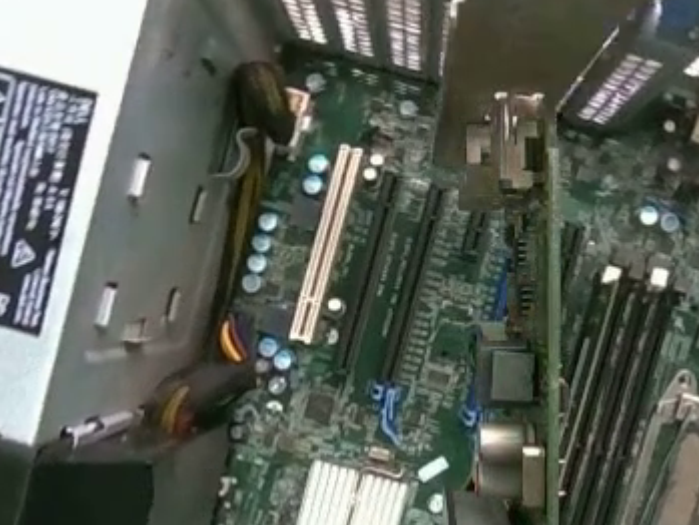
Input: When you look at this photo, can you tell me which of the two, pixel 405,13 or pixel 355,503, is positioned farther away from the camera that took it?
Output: pixel 355,503
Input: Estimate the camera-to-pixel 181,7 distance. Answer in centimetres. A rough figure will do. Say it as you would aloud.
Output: twenty-four centimetres
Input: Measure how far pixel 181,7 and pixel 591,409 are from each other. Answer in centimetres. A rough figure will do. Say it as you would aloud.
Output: twenty-three centimetres
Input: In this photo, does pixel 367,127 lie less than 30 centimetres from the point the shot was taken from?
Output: no
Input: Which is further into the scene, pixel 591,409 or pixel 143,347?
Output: pixel 591,409
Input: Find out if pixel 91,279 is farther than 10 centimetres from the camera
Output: yes
